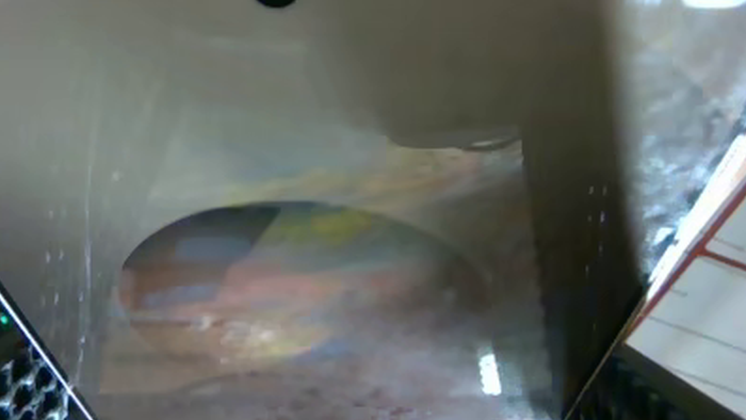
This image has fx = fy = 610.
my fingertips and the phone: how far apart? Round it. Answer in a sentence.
The Euclidean distance from the gripper fingertips to the phone is 5cm.
